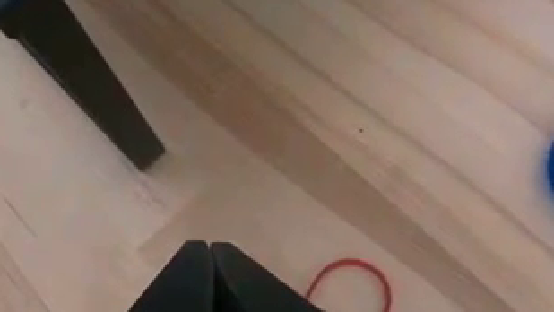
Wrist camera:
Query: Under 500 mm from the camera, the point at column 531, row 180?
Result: Yes
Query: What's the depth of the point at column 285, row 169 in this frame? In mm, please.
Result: Roughly 259 mm.
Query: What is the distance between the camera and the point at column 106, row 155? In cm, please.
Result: Maybe 26.5 cm.
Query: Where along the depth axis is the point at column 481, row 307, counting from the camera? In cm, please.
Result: It's about 23.5 cm away.
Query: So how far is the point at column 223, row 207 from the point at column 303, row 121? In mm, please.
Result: Around 53 mm, point to point.
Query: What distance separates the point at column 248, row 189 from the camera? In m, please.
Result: 0.256 m from the camera.
